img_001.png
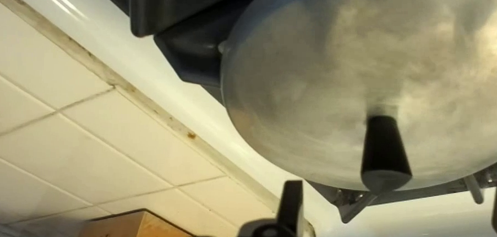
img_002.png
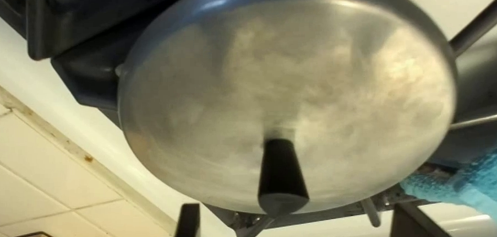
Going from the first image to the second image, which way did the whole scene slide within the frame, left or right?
left

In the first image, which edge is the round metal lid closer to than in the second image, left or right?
right

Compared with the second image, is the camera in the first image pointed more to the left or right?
left

